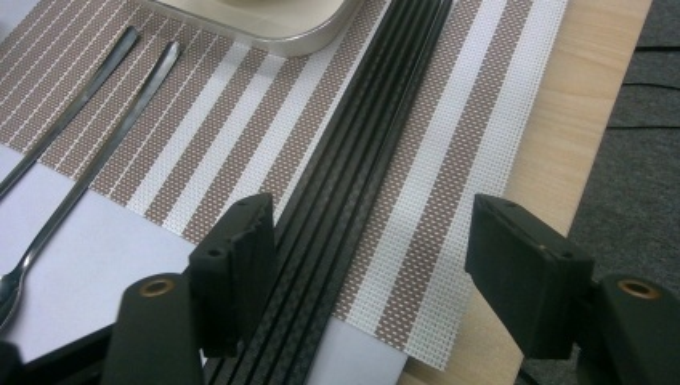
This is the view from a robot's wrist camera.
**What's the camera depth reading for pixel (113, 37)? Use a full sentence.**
The picture puts pixel (113, 37) at a depth of 8.0in.

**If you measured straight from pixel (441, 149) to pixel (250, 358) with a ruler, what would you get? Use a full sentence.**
The segment joining pixel (441, 149) and pixel (250, 358) has a length of 4.4in.

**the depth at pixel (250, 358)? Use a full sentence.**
The distance from the camera to pixel (250, 358) is 4.9in.

